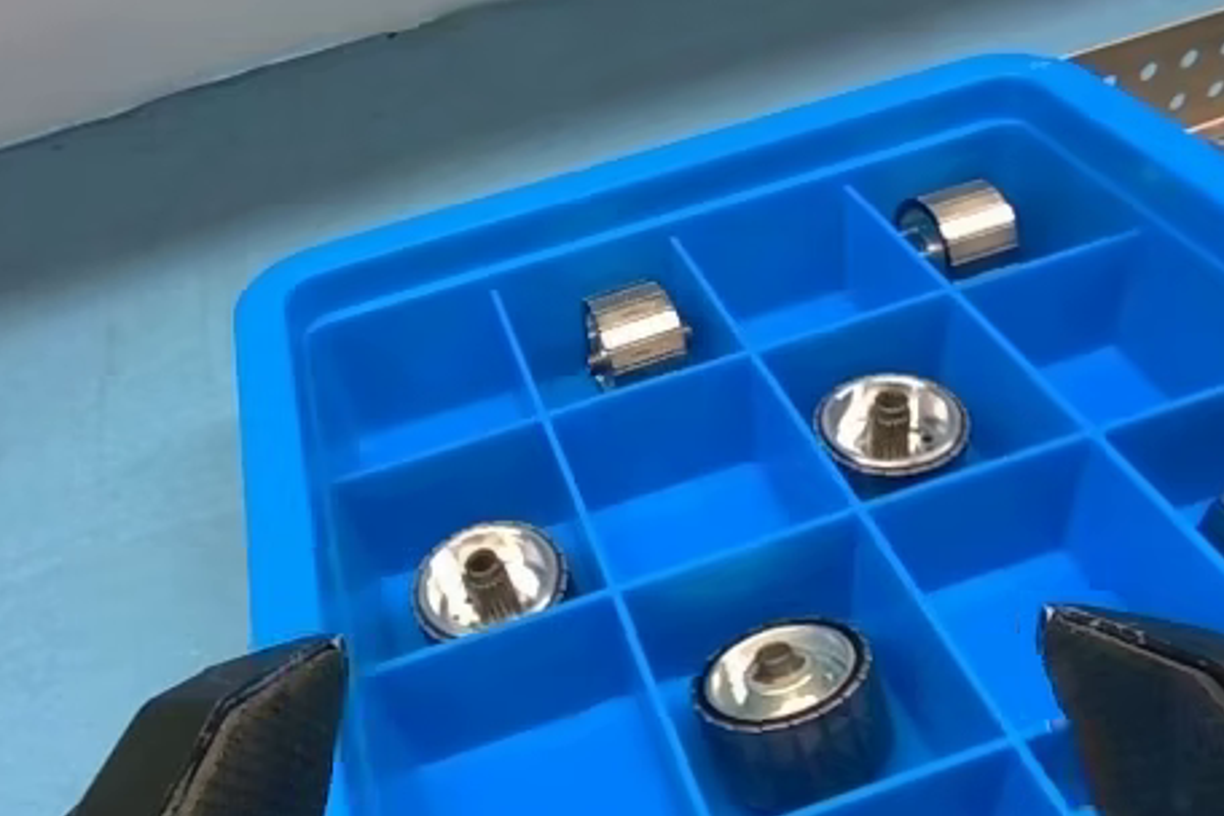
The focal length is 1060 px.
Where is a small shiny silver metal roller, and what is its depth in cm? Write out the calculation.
Position in the image: (962, 224)
Edge pixels: (914, 245), (1008, 204)
Apparent size = sqrt((1008 - 914)**2 + (245 - 204)**2) = 103 px
Physical size ~ 2.8 cm
Distance from the camera = focal length * physical size / apparent size = 1060 * 2.8 / 103 = 28.8 cm
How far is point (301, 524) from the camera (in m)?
0.225
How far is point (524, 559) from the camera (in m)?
0.243
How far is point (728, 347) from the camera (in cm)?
28.0
